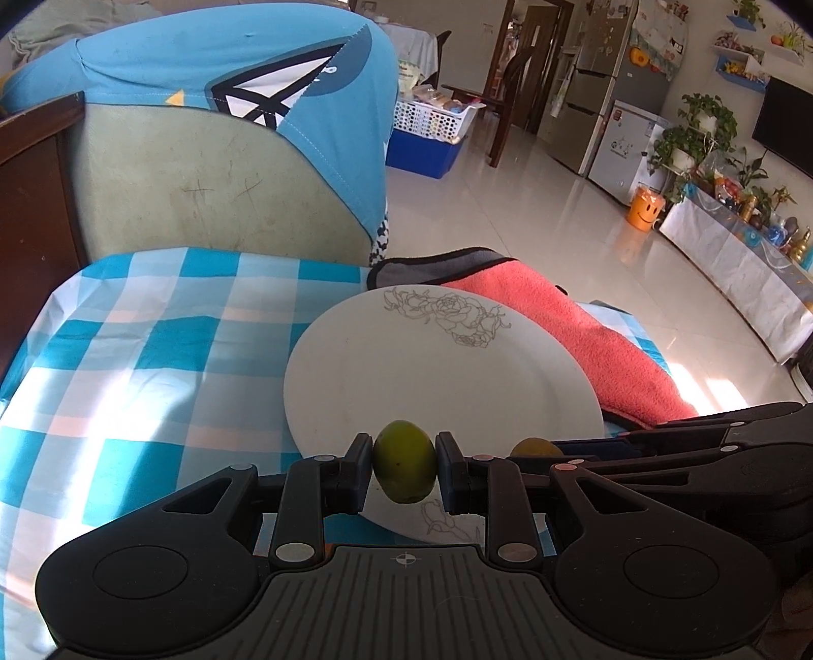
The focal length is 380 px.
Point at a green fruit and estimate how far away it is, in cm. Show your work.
Position in the image: (405, 461)
Endpoints: (402, 420), (406, 503)
Span in pixels = sqrt((406 - 402)**2 + (503 - 420)**2) = 83 px
Physical span ~ 3.2 cm
Depth = focal length * physical span / span in pixels = 380 * 3.2 / 83 = 14.7 cm
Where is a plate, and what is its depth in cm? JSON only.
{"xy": [441, 358], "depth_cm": 26.2}
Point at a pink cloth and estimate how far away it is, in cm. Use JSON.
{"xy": [633, 388], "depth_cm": 25.0}
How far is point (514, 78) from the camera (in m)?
1.716
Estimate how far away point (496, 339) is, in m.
0.283
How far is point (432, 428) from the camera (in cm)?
22.0
